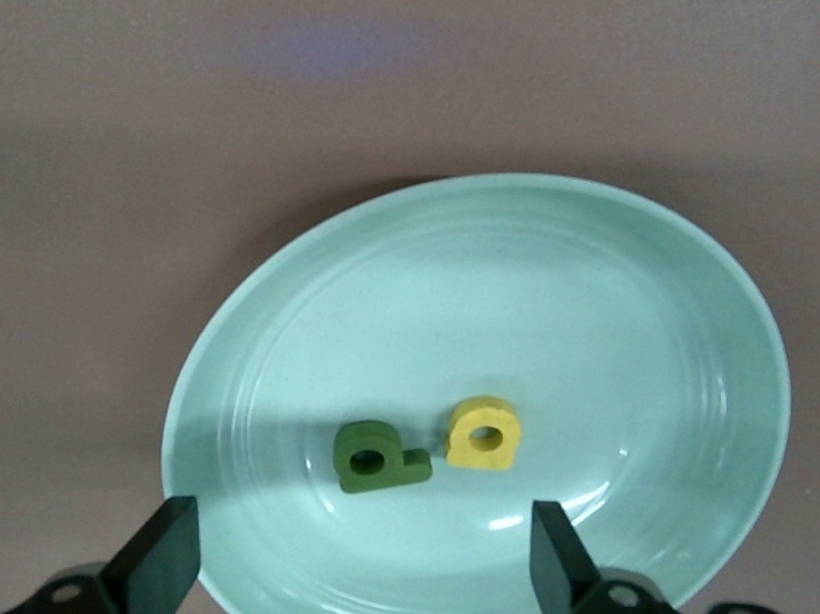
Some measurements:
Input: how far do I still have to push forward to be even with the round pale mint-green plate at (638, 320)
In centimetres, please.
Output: Looks like 2.6 centimetres.
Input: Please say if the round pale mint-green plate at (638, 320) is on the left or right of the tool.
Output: Right, as far as I can tell.
